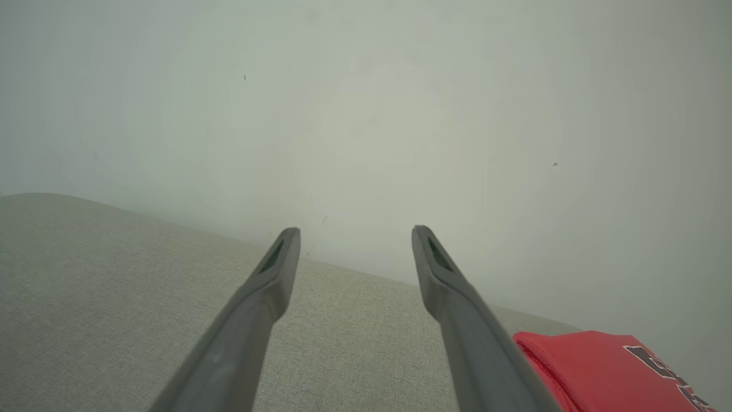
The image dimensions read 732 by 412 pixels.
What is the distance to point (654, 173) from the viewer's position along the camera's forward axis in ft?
1.476

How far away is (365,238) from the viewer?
0.588 m

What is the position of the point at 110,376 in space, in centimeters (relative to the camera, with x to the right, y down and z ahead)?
(-20.0, 11.7, 20.9)

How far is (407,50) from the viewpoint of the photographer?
0.460 metres

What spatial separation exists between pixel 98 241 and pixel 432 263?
1.509ft

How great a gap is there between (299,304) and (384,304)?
0.347ft

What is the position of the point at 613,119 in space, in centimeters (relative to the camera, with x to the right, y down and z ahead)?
(40.1, -17.4, 43.8)

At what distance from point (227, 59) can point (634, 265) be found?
851mm

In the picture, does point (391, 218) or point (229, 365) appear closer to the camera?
point (229, 365)

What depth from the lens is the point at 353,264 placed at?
0.613 metres

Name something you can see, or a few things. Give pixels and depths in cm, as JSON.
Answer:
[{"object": "garment", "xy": [601, 372], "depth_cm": 24.7}]

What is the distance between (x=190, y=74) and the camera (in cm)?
53.2

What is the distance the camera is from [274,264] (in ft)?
0.291

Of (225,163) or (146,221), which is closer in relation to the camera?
(146,221)

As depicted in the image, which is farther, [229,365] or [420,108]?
[420,108]

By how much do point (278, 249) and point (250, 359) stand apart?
39mm

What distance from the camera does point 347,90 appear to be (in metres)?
0.497

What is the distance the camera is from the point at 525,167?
19.24 inches
